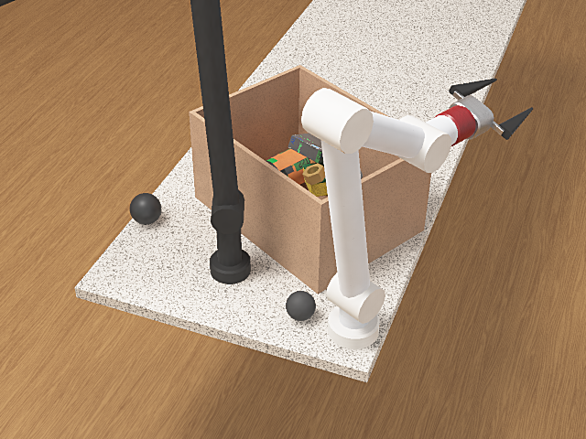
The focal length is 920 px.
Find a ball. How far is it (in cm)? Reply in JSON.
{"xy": [300, 305], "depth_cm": 167.7}
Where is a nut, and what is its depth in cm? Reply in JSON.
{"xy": [314, 174], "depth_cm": 177.6}
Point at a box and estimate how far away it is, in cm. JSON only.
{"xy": [307, 146], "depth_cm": 186.0}
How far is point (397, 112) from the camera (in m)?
2.282
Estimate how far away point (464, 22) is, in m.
2.661
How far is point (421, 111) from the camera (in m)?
2.286
